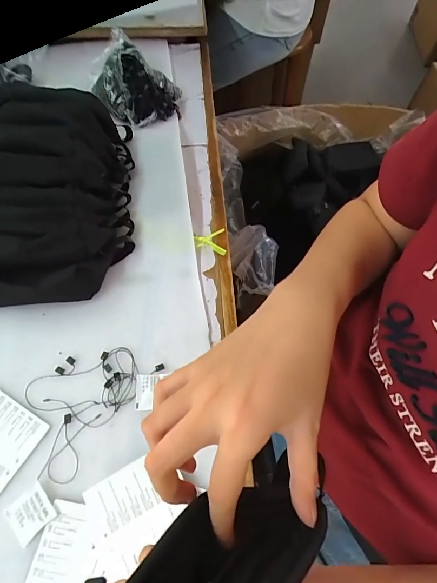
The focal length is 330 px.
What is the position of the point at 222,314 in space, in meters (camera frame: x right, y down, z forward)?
(0.005, 0.031, 0.433)

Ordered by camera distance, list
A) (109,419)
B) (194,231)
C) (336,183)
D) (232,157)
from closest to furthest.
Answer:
(109,419)
(194,231)
(232,157)
(336,183)

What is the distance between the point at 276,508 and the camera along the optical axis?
202 millimetres

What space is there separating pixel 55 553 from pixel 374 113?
1.164m

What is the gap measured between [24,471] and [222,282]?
0.312m

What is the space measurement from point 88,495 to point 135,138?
52.0 centimetres

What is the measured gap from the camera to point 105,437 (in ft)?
1.176

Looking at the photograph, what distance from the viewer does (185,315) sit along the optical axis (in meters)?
0.433

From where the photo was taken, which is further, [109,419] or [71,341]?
[71,341]

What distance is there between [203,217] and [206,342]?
7.91 inches

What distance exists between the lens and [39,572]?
302 mm

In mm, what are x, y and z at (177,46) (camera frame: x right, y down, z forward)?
(-89, -532, 709)

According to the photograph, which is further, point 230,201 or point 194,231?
point 230,201

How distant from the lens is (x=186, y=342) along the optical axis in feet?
1.362

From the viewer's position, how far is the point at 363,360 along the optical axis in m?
0.277

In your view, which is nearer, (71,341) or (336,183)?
(71,341)

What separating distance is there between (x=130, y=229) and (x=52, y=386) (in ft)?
0.760

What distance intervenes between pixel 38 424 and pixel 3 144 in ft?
1.132

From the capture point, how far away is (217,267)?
0.466m

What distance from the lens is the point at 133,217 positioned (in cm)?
48.7

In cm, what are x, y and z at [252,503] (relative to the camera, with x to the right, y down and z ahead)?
(2.2, 13.3, 20.5)

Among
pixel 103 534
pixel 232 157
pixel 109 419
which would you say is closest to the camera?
pixel 103 534

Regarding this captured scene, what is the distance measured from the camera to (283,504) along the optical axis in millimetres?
204
